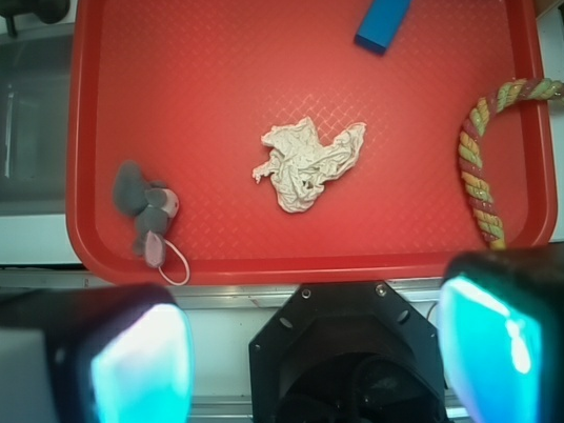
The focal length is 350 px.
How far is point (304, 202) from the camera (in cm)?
28.2
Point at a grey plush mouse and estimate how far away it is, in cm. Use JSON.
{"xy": [143, 208], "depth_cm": 27.9}
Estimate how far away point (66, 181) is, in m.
0.28
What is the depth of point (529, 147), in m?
0.30
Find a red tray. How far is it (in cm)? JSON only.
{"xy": [209, 29], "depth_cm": 30.6}
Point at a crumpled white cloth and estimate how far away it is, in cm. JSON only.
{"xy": [307, 163], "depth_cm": 27.5}
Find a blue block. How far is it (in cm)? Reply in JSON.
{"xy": [384, 17], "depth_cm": 30.0}
